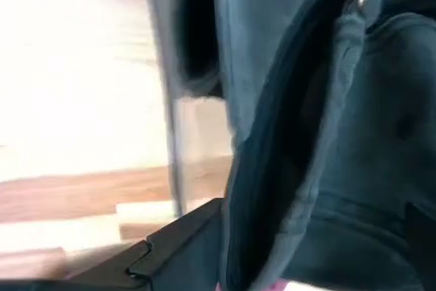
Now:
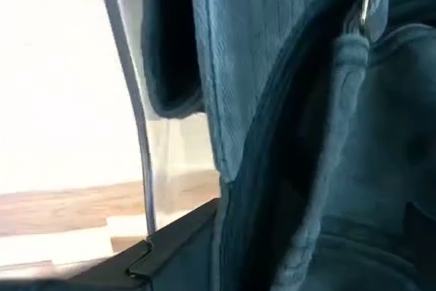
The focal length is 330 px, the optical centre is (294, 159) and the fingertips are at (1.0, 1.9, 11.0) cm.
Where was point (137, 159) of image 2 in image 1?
[161, 140]
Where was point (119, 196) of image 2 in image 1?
[132, 182]
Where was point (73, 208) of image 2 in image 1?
[86, 194]
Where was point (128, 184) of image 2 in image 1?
[142, 169]
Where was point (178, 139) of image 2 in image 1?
[195, 124]
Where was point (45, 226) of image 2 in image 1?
[58, 212]
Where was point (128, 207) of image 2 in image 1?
[139, 193]
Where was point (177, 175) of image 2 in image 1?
[192, 161]
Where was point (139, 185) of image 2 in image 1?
[153, 170]
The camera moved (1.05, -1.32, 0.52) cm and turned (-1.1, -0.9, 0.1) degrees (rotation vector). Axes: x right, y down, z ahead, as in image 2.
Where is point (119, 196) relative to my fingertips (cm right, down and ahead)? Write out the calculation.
Match in image 1: (132, 182)
Lens distortion: small
Without the rotation = (132, 182) rotated by (1.1, 0.9, -0.1) degrees = (139, 176)
Shift in x = 139 − 119 = 20 px
Pixels from centre = 139 − 294 = -155 px
Depth = (focal length × move right − pixels from centre × move ahead) ÷ shift = (330 × 1.05 − (-155) × 0.52) ÷ 20 = (346.5 − (-80.6)) ÷ 20 = 427.1 ÷ 20 = 21.4 cm
Right of the camera ≈ -11.5 cm
Down from the camera ≈ 2.4 cm
Offset = (right, down, depth) − fingertips = (-11.5, 2.4, 21.4) − (1.0, 1.9, 11.0) = (-12.5, 0.5, 10.4) cm
If I closed now, would that point be between the fingertips? no
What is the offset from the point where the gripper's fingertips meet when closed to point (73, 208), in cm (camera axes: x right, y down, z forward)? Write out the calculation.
Match in image 1: (86, 194)
Lens distortion: small
Without the rotation = (86, 194) rotated by (1.1, 0.9, -0.1) degrees = (94, 188)
Shift in x = 94 − 73 = 21 px
Pixels from centre = 94 − 294 = -200 px
Depth = (focal length × move right − pixels from centre × move ahead) ÷ shift = (330 × 1.05 − (-200) × 0.52) ÷ 21 = (346.5 − (-104)) ÷ 21 = 450.5 ÷ 21 = 21.5 cm
Right of the camera ≈ -14.6 cm
Down from the camera ≈ 3.2 cm
Offset = (right, down, depth) − fingertips = (-14.6, 3.2, 21.5) − (1.0, 1.9, 11.0) = (-15.6, 1.3, 10.5) cm
If I closed now, would that point be between the fingertips? no
